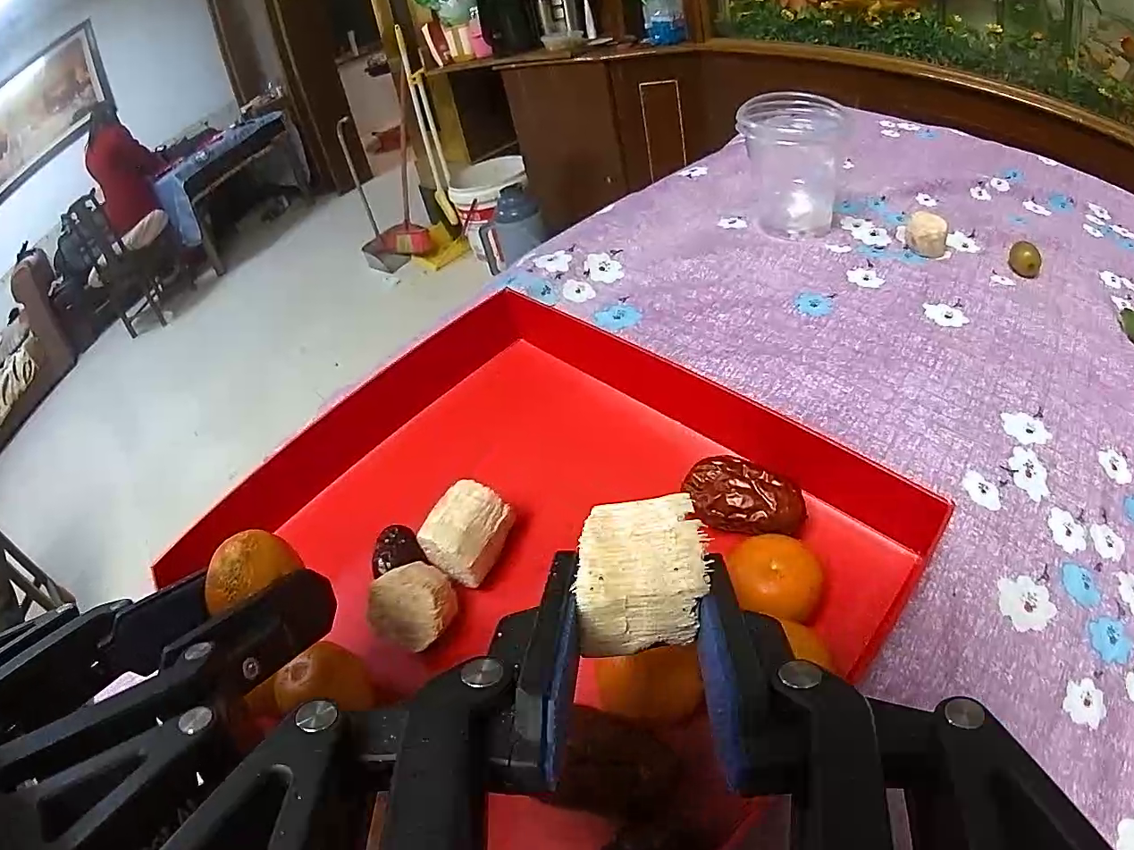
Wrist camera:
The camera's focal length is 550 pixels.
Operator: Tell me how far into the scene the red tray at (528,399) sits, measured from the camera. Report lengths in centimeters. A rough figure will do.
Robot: ~26 centimeters
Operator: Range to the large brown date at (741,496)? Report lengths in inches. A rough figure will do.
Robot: ~7 inches
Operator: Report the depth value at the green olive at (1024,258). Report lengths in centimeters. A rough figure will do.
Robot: ~28 centimeters
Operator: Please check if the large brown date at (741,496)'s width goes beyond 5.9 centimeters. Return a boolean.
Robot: false
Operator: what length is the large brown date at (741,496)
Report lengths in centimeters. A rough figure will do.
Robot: ~4 centimeters
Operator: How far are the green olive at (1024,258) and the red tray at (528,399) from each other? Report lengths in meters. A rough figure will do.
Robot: ~0.33 meters
